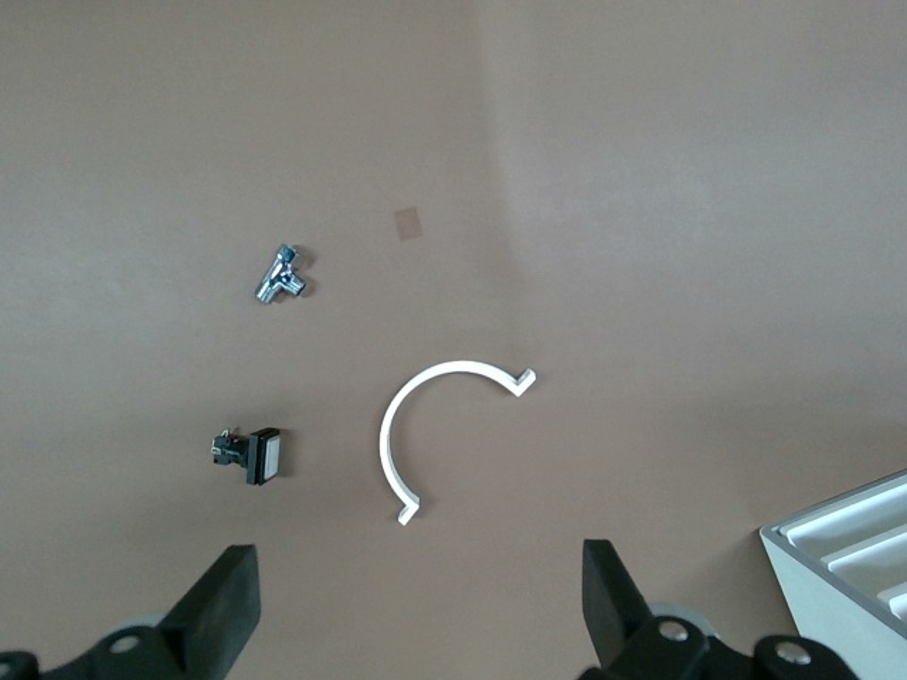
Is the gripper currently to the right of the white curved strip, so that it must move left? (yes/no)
no
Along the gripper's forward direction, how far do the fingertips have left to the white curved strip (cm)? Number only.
37.4
